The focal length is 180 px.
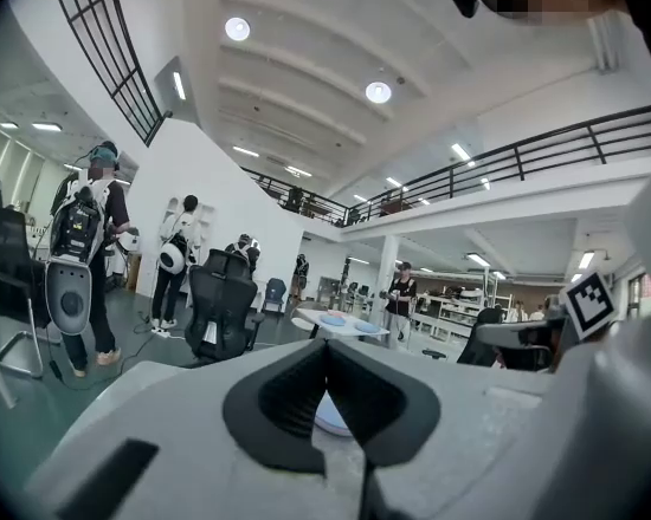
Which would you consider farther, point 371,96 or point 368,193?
point 368,193

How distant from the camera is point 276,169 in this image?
565.4cm

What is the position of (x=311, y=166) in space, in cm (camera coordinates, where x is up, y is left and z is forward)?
(357.7, 51.6, 624.5)

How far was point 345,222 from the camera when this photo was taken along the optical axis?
627.8cm

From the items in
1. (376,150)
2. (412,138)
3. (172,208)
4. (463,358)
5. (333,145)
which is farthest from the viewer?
(333,145)

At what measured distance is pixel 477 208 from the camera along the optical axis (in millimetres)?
2161

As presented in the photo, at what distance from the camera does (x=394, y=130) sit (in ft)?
13.988

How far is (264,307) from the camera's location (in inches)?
137.72

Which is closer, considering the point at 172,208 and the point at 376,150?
the point at 172,208

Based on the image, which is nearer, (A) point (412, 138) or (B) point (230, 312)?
(B) point (230, 312)

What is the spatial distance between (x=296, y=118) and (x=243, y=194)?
11.267 feet

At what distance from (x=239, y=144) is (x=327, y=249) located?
4.725 meters

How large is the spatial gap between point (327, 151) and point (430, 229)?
482.1cm

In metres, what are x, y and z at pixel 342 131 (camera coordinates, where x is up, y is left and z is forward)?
(4.098, -0.555, 4.898)

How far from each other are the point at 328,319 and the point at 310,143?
6084mm

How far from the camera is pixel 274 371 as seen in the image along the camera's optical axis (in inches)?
2.62

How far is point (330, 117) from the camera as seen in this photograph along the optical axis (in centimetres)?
462.2

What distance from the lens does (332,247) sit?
21.079 ft

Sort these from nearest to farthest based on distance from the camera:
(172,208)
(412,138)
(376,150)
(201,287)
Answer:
(201,287), (172,208), (412,138), (376,150)

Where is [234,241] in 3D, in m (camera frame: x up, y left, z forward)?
(0.355, 1.799, 3.304)

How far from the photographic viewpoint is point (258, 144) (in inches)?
207.79

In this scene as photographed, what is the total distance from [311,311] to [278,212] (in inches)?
105.45

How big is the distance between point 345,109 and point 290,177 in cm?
291.9
